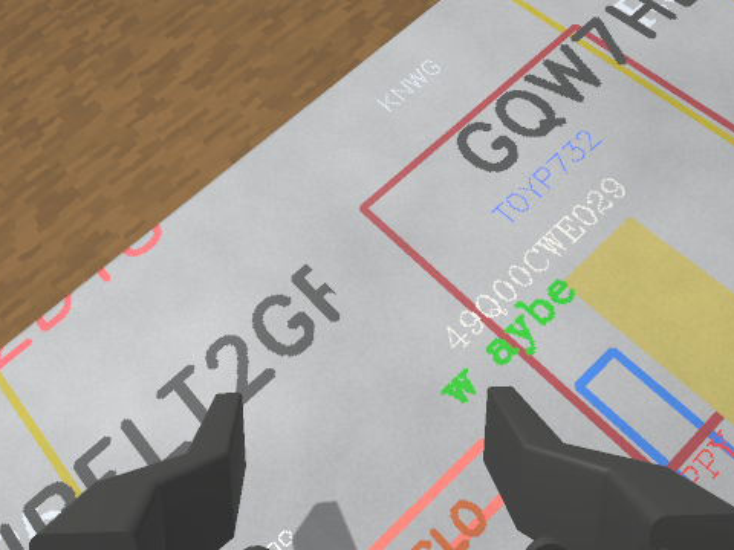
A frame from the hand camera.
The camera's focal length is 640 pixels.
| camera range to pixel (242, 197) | 0.176 metres |
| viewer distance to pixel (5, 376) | 0.159 metres |
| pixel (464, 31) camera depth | 0.196 metres |
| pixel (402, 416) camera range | 0.151 metres |
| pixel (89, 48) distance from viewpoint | 1.374 metres |
